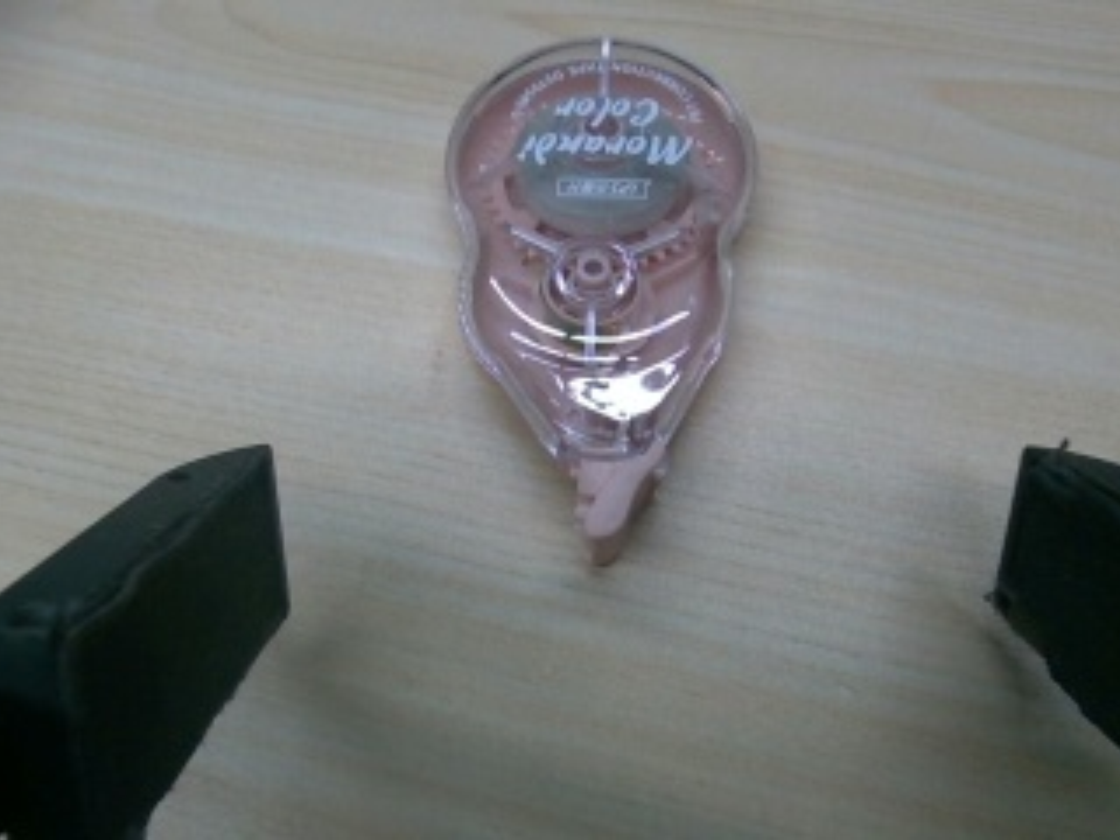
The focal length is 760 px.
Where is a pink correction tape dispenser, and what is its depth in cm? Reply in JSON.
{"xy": [603, 141], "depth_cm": 12.1}
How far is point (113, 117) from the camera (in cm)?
15.2
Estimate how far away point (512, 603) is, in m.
0.104
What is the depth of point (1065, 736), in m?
0.094
